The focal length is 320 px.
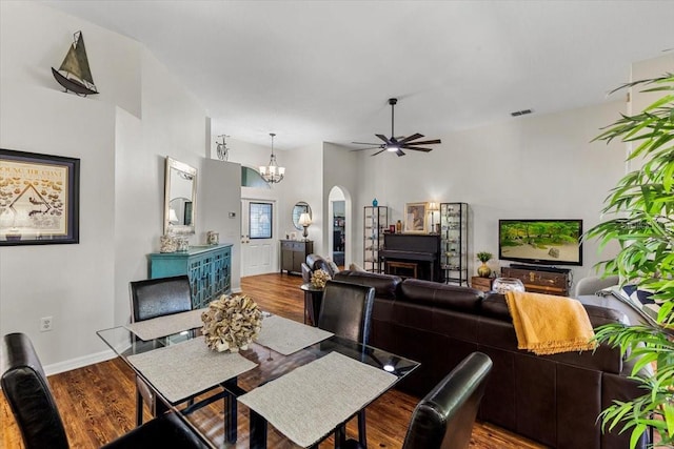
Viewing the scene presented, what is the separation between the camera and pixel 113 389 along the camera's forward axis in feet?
8.55

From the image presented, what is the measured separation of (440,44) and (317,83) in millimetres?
1695

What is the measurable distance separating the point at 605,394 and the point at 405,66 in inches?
143

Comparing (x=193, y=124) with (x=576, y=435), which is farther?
(x=193, y=124)

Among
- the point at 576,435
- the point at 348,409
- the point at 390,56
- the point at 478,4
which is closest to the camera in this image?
the point at 348,409

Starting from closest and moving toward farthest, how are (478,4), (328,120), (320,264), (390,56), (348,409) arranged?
(348,409), (478,4), (390,56), (320,264), (328,120)

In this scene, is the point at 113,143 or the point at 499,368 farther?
the point at 113,143

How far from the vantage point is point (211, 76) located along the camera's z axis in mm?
4195

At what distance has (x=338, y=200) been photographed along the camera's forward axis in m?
9.91

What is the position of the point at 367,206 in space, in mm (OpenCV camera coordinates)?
(761, -454, 8039)

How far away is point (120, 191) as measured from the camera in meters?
3.24

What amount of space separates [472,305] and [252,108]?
15.3 ft

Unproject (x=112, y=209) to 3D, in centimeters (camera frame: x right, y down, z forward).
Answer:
(-223, -15, 314)

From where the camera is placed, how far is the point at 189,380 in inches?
53.2

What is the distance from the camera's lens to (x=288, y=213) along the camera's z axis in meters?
8.34

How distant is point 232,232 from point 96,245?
9.75 feet

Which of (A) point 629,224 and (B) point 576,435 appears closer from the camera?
(A) point 629,224

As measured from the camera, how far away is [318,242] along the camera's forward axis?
25.3 ft

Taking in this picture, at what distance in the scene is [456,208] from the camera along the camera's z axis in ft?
21.7

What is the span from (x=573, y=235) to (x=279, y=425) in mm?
5962

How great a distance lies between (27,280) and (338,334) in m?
2.72

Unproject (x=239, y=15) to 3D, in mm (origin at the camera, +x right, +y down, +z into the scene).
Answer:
(-910, -1958, 2961)

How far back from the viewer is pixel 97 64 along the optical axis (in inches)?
126
